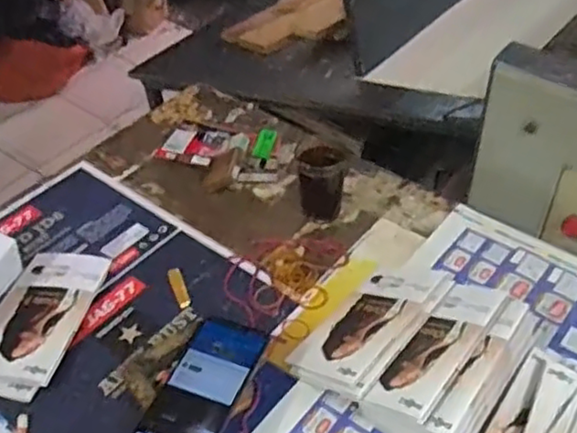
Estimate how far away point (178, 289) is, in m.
0.772
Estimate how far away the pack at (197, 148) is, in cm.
93.8
